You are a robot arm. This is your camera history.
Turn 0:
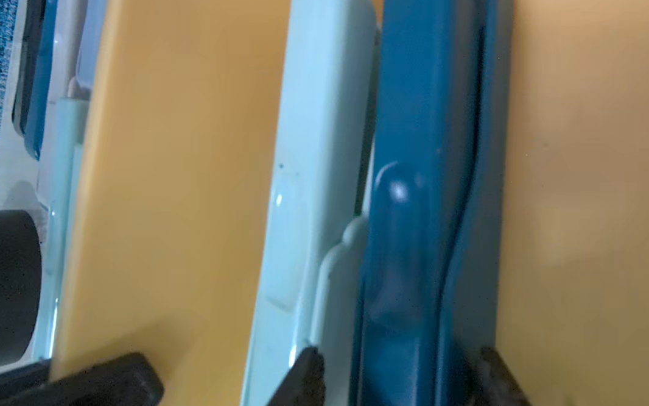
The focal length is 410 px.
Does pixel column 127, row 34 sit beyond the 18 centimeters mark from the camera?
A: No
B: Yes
A: No
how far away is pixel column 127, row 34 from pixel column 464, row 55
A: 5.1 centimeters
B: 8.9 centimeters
B: 8.9 centimeters
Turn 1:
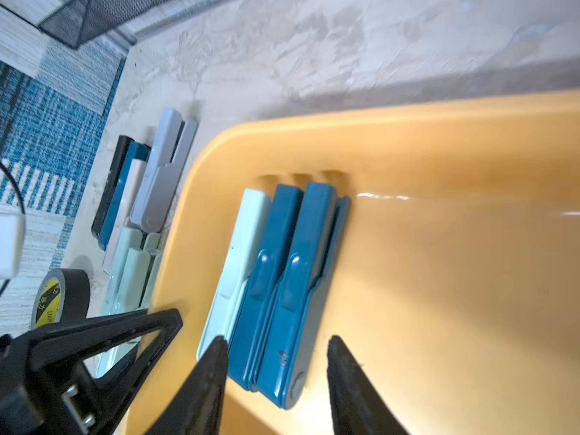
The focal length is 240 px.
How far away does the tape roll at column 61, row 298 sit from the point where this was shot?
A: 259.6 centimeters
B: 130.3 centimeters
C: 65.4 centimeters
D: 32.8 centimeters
D: 32.8 centimeters
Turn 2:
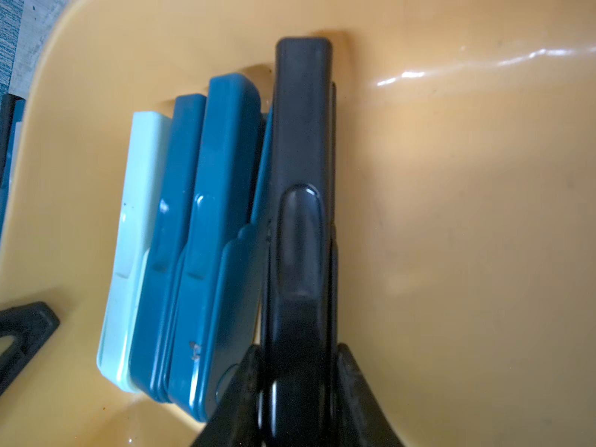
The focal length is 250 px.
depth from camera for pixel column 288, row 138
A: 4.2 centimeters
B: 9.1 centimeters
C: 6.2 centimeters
B: 9.1 centimeters
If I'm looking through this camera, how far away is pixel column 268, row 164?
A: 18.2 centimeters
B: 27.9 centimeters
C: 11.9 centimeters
C: 11.9 centimeters
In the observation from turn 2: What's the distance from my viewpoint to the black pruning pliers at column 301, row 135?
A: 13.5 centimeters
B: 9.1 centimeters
B: 9.1 centimeters
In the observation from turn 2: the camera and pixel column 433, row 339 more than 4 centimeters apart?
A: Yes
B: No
A: Yes
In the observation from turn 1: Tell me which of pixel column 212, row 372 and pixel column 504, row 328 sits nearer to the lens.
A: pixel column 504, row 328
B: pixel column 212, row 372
B: pixel column 212, row 372
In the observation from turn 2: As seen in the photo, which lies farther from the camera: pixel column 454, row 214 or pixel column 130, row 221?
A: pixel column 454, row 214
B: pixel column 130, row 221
B: pixel column 130, row 221
